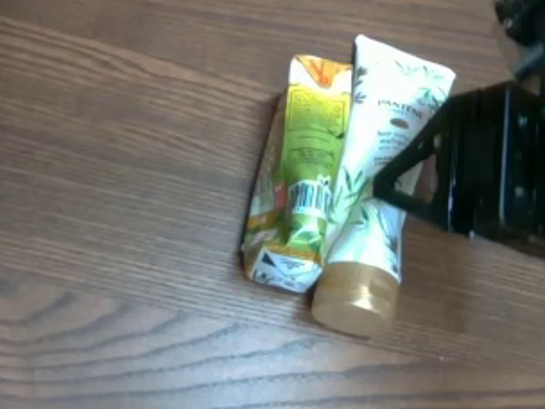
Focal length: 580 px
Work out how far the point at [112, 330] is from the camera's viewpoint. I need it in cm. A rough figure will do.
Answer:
33
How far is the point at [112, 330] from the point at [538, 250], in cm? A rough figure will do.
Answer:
23
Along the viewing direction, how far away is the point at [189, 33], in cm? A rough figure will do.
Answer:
41
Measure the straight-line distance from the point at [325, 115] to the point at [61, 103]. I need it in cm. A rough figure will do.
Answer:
16
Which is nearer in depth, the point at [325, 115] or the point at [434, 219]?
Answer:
point at [434, 219]
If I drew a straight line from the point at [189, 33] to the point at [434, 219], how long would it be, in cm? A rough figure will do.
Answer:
22
